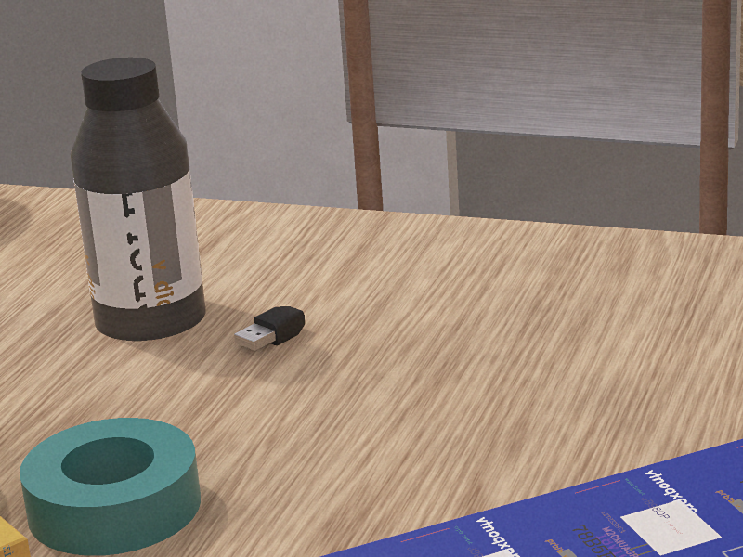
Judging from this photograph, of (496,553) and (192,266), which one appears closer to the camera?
(496,553)

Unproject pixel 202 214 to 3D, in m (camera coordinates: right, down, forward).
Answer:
(-0.082, -0.031, 0.857)

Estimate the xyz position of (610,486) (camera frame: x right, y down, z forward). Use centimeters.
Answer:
(8.0, 6.9, 58.6)

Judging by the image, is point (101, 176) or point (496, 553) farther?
point (101, 176)

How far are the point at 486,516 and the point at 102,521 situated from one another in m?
0.126

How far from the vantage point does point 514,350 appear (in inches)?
27.70

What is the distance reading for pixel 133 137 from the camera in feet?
2.305

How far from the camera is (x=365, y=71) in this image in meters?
1.875

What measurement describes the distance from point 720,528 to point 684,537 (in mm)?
13

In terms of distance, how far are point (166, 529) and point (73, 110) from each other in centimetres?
336.6

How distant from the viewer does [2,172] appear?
3.549 meters

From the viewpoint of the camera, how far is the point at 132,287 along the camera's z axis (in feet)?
2.373

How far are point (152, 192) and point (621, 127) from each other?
45.52 inches

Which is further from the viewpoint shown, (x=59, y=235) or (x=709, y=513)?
(x=59, y=235)

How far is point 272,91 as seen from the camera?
3051 mm

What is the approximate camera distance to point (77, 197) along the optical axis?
72.2cm

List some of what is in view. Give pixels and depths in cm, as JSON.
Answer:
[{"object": "bottle", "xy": [136, 206], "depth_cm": 70.9}, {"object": "USB stick", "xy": [271, 328], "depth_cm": 71.8}]

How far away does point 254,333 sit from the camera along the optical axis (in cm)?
71.6
